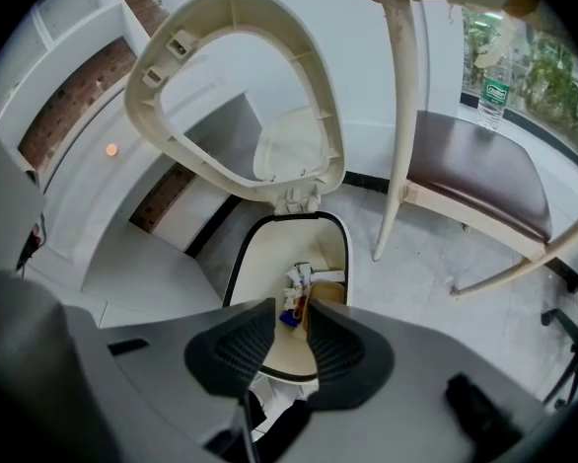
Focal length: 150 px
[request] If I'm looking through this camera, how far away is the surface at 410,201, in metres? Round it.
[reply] 0.22m
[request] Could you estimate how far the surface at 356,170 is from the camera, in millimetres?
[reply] 644mm
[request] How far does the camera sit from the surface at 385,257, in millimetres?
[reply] 495mm
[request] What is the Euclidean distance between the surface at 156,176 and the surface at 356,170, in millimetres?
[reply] 1044mm
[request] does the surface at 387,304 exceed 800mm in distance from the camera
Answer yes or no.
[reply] no
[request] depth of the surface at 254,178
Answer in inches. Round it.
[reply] 12in
